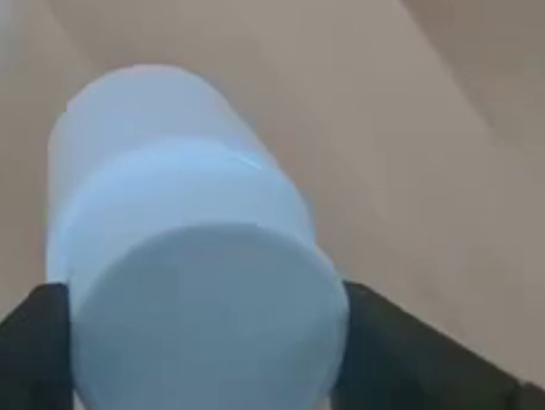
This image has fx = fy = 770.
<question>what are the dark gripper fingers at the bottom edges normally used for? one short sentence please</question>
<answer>they're used for grasping and holding objects.</answer>
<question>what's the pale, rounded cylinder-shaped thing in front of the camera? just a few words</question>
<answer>a white plastic bottle or container</answer>
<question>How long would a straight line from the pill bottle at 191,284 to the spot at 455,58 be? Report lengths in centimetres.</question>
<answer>20.8</answer>
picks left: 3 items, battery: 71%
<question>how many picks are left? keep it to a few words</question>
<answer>3 items</answer>
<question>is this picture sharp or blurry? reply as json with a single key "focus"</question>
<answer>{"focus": "blurry"}</answer>
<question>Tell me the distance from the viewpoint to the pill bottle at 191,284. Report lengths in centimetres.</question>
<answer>9.6</answer>
